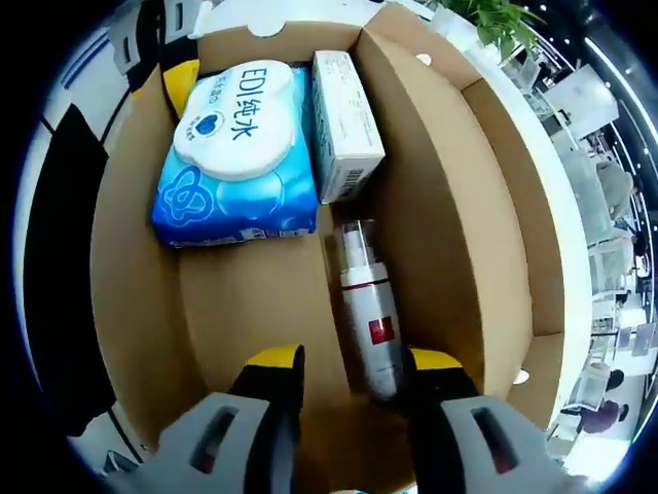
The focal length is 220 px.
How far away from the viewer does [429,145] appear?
0.087 m

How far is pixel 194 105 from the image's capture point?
0.089 m

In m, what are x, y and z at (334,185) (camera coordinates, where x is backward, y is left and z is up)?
(-0.132, 0.007, 0.041)

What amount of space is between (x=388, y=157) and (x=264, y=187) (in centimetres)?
7.1

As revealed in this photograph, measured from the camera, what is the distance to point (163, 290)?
9.8cm

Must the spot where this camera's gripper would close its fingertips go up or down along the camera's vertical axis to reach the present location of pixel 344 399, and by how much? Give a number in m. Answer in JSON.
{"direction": "down", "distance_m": 0.056}

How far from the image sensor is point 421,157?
93 millimetres

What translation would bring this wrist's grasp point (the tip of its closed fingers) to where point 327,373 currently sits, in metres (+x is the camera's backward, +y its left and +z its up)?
(-0.010, 0.024, -0.031)

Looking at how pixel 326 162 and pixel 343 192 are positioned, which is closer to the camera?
pixel 326 162

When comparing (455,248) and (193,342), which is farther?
(193,342)

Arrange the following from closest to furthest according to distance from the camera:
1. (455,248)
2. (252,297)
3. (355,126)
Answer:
1. (455,248)
2. (355,126)
3. (252,297)

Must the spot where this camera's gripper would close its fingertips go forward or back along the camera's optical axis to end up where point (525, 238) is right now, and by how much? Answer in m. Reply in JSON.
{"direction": "forward", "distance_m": 0.031}

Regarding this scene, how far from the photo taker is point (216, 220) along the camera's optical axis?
0.098 meters

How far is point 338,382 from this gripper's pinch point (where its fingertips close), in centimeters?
4.4

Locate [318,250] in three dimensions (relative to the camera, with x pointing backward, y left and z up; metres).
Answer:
(-0.154, 0.019, 0.001)

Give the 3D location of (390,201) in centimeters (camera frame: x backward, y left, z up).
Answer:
(-12.3, -2.6, 3.0)

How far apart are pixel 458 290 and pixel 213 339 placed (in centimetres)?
15.2

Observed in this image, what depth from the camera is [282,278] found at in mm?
143

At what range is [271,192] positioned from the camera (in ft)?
0.333

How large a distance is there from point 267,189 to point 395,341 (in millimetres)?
113

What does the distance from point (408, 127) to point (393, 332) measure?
0.386 ft

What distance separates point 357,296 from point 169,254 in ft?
0.424

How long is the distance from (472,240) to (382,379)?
9.7 centimetres

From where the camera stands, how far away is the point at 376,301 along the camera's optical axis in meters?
0.126

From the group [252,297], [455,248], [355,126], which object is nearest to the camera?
[455,248]

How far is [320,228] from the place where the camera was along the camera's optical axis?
0.157 metres

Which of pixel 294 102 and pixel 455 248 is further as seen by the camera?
pixel 294 102
